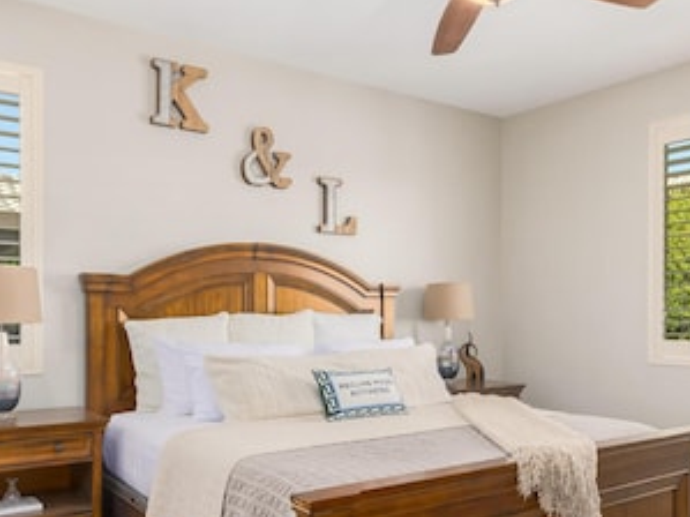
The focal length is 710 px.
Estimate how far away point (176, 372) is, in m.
3.387
